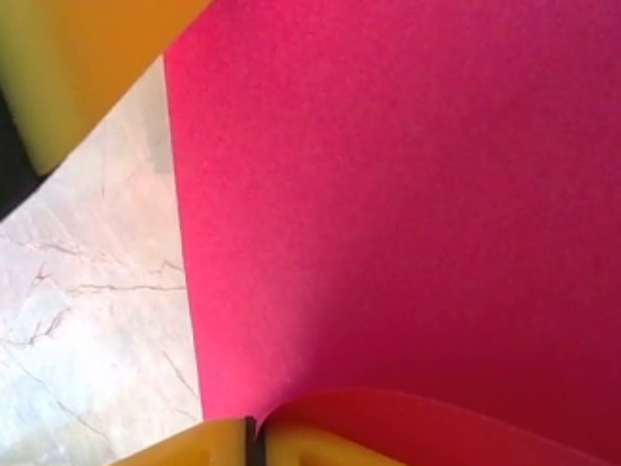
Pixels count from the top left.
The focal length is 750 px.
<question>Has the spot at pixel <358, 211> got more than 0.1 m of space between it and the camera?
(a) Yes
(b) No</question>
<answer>(b)</answer>
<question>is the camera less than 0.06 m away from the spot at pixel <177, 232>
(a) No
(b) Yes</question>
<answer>(a)</answer>
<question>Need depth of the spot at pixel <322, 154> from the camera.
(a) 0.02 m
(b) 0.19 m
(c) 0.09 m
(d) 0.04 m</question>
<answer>(c)</answer>
